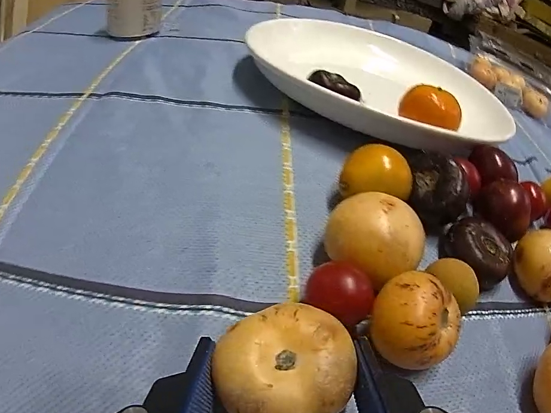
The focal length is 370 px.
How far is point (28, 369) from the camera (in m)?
0.111
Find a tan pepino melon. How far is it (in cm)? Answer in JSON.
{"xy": [284, 375], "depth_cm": 9.9}
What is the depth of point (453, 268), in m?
0.154
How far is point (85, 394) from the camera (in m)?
0.112
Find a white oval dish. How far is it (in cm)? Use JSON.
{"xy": [378, 82], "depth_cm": 34.0}
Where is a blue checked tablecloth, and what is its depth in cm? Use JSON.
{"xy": [73, 205], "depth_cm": 16.7}
